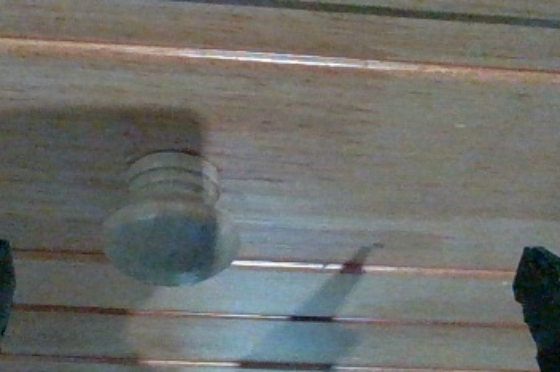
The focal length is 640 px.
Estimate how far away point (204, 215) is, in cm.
9.8
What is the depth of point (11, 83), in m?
0.093
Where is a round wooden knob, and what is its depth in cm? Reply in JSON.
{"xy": [167, 221], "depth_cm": 9.8}
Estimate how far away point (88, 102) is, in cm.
9.6
